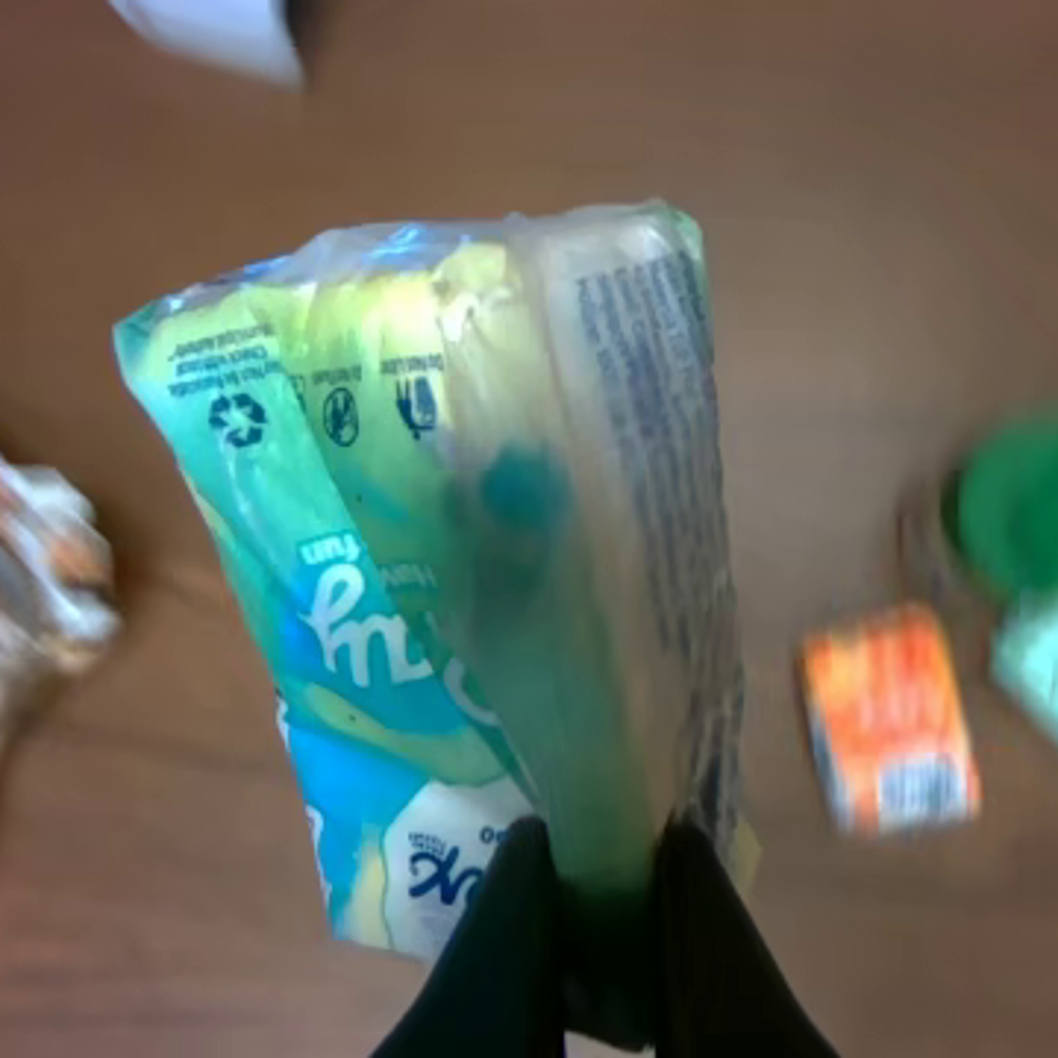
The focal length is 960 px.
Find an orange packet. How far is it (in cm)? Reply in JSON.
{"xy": [874, 662], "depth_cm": 37.0}
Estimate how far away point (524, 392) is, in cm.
7.2
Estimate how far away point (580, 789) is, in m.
0.081
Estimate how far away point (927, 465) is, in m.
0.403
